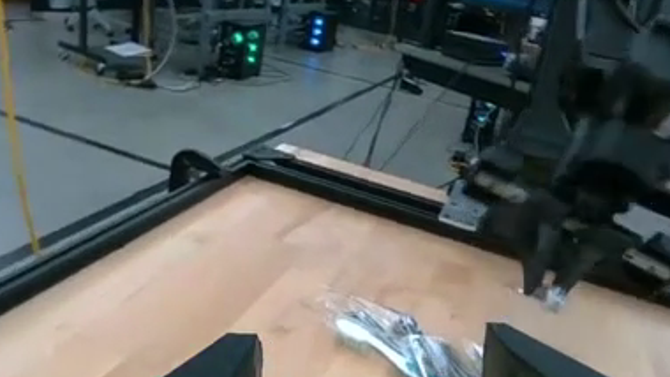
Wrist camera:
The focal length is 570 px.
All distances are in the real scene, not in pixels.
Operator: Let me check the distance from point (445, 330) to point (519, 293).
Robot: About 14.6 centimeters
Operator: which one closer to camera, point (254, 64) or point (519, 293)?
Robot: Point (519, 293)
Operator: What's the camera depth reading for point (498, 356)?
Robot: About 9.6 centimeters
